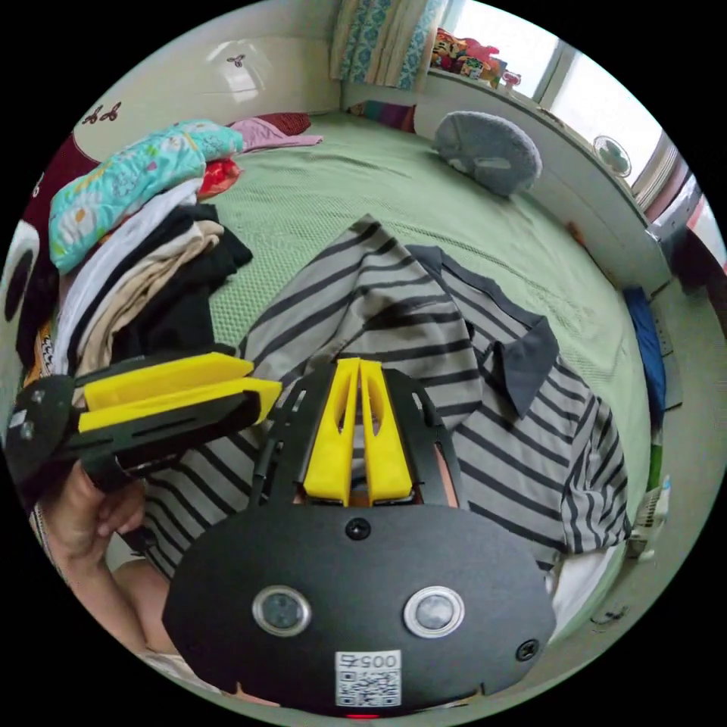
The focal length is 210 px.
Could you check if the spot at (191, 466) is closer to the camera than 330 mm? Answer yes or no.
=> Yes
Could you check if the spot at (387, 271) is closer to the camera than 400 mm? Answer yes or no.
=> Yes
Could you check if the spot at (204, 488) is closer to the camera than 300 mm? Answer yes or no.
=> Yes
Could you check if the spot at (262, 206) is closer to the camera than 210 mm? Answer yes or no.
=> No
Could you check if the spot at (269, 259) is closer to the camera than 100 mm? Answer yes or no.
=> No
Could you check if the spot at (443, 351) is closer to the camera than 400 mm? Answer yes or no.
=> Yes
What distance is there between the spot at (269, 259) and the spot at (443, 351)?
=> Roughly 239 mm.
